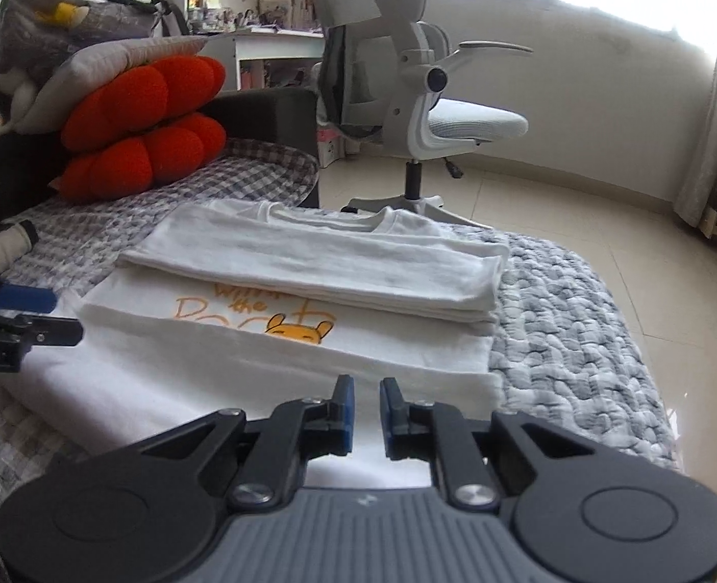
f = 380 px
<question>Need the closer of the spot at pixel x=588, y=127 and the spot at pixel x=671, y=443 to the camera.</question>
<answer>spot at pixel x=671, y=443</answer>
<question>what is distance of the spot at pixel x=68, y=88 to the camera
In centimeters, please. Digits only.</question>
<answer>45.2</answer>
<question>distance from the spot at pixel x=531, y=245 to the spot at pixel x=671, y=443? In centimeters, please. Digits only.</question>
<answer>26.8</answer>
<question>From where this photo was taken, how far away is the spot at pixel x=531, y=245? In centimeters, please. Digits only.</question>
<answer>39.6</answer>
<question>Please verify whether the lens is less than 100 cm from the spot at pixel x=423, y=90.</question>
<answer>Yes</answer>
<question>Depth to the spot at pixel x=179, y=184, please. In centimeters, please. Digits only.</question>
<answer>62.7</answer>
